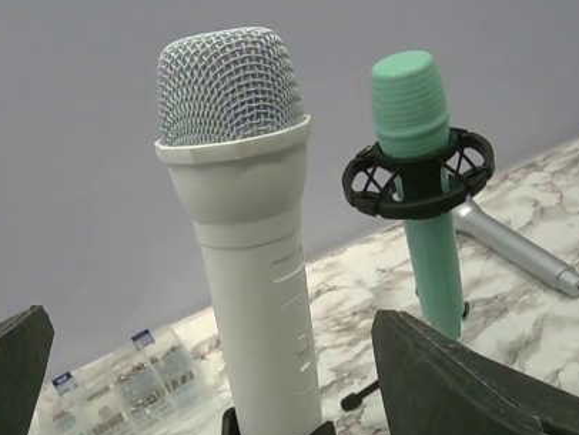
The depth at point (516,216) is 0.81 m.
Seen from the camera, point (40,156) lies at a depth of 0.65 m.
In camera coordinates, point (103,278) has a depth of 0.74 m.
The distance from the camera to point (147,91) comes out to 0.67 m.
Comparing how far point (562,335) and point (49,281) are from the camera, the farther is point (49,281).
